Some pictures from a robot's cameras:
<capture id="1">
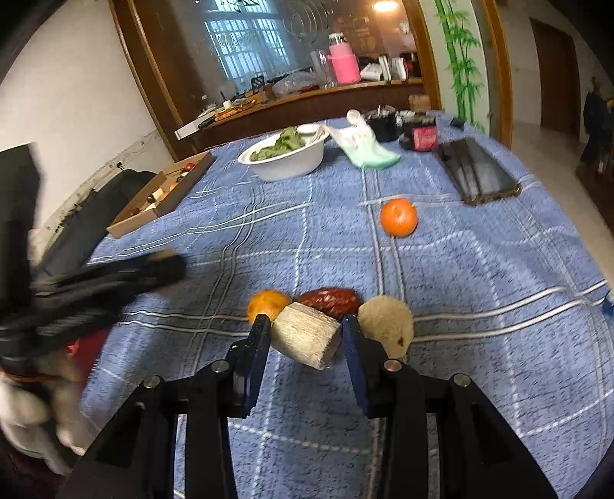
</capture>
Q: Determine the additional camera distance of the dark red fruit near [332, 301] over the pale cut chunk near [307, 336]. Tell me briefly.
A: 0.044 m farther.
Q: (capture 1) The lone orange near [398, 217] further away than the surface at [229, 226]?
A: no
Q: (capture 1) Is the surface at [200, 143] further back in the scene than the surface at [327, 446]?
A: yes
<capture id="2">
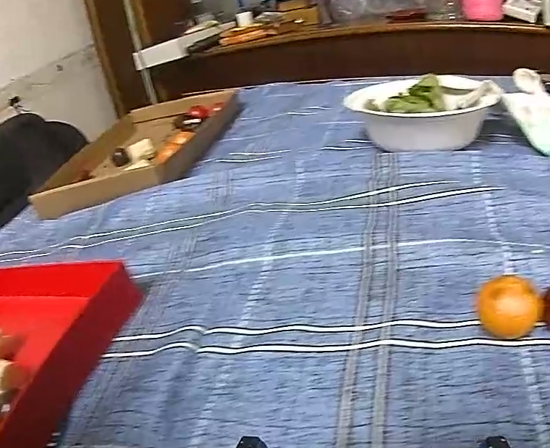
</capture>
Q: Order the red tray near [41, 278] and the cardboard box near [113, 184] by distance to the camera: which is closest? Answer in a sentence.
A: The red tray is closest.
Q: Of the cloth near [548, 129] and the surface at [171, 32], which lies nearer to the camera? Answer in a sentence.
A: I'd say the cloth near [548, 129].
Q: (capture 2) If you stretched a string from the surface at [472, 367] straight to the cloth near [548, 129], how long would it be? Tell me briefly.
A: Estimated: 0.304 m.
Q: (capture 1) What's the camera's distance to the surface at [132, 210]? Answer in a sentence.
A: That's 0.507 m.
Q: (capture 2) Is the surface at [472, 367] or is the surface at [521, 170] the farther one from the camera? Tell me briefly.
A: The surface at [521, 170].
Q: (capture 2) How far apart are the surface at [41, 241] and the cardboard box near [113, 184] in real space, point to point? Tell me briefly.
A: roughly 0.115 m
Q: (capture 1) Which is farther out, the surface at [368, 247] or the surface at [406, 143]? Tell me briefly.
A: the surface at [406, 143]
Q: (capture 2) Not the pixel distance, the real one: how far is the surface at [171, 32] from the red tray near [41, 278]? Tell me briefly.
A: 1.189 m or so.
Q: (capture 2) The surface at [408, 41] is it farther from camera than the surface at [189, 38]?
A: no
